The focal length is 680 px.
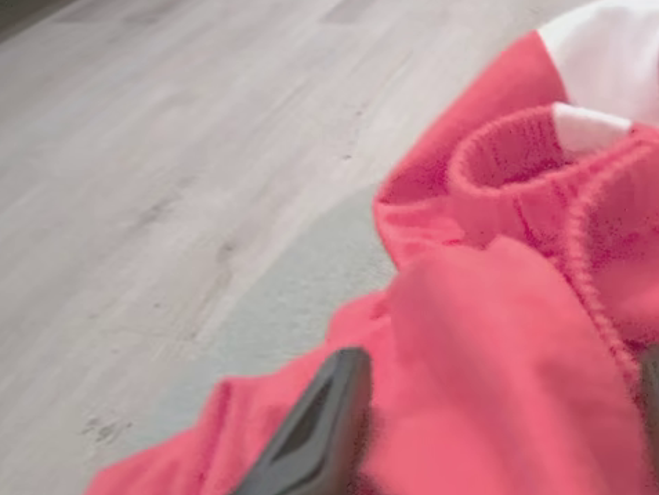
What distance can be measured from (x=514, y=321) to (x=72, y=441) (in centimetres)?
78.4

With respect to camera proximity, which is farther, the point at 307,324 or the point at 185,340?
the point at 185,340

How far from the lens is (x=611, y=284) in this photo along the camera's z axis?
111 millimetres

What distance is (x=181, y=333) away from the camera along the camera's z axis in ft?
2.91

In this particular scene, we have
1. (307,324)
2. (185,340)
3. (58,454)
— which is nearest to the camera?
(307,324)

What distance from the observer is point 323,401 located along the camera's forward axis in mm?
96

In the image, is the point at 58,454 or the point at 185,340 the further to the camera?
the point at 185,340

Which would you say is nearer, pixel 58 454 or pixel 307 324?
pixel 307 324

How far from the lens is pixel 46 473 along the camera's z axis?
0.76m

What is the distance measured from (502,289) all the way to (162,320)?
0.85m

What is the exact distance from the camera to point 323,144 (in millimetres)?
1177

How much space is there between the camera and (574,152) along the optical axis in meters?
0.16

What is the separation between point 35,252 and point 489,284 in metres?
1.10

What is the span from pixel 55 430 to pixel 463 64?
36.07 inches

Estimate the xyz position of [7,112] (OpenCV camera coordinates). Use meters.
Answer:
(-0.612, -0.258, 1.534)

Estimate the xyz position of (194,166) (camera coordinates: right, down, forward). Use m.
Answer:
(-0.210, -0.128, 1.206)

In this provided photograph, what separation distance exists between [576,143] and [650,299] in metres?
0.06

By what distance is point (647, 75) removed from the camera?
160mm

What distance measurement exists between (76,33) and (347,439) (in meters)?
1.91

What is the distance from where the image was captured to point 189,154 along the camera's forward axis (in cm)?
124.0

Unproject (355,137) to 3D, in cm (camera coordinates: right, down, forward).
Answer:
(4.8, -18.1, 117.0)

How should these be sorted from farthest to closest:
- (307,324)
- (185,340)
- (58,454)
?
(185,340) > (58,454) > (307,324)

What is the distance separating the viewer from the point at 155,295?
960mm
